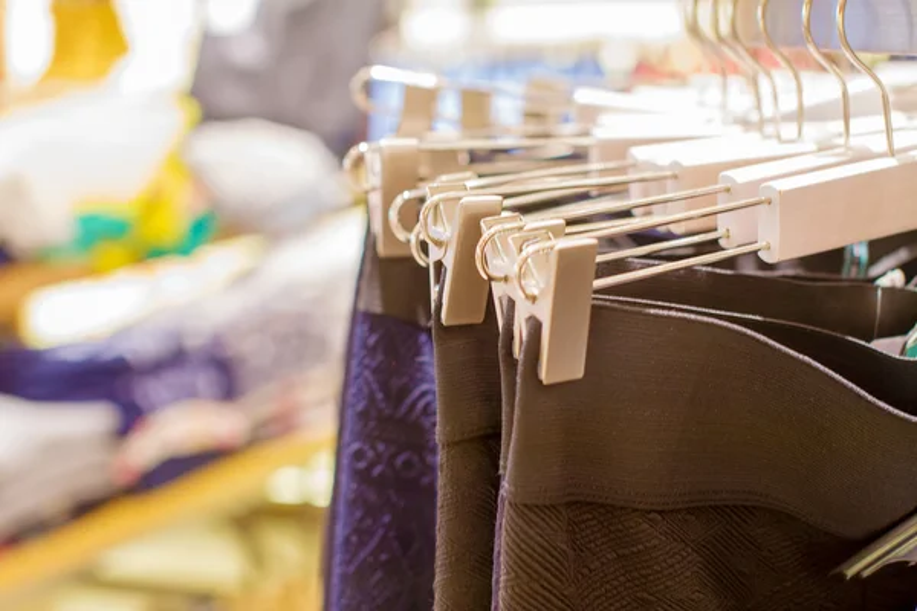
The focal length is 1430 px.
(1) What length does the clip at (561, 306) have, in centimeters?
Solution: 5 centimetres
